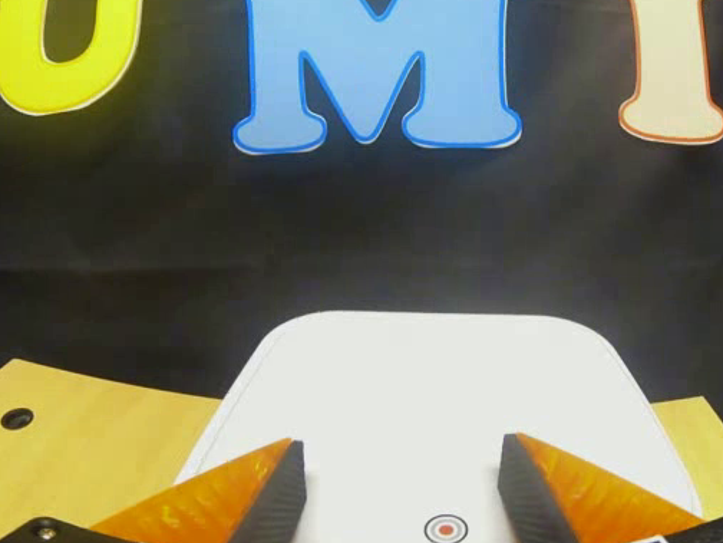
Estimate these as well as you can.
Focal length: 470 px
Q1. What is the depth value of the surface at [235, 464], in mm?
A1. It's roughly 131 millimeters from the lens.

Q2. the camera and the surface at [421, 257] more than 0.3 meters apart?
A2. Yes.

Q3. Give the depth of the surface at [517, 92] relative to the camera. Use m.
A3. Roughly 0.466 meters from the viewpoint.

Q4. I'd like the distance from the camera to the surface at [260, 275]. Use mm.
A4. Around 577 millimeters.

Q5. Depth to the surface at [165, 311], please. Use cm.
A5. Depth: 60.4 centimeters.

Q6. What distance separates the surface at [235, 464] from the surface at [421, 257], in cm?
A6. They're about 44.6 centimeters apart.

